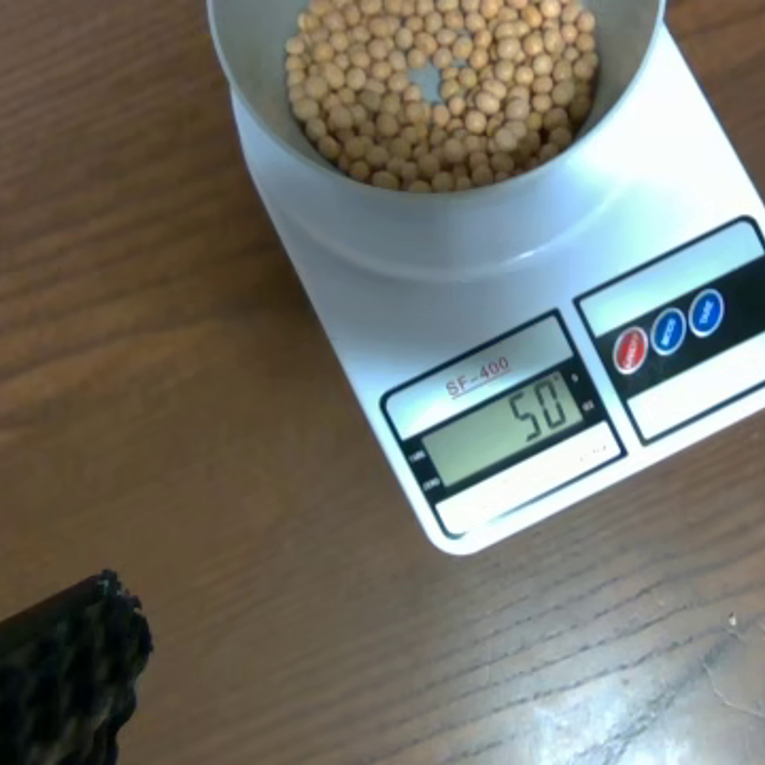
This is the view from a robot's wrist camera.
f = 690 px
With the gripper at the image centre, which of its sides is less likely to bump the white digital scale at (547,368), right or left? left
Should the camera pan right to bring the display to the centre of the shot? yes
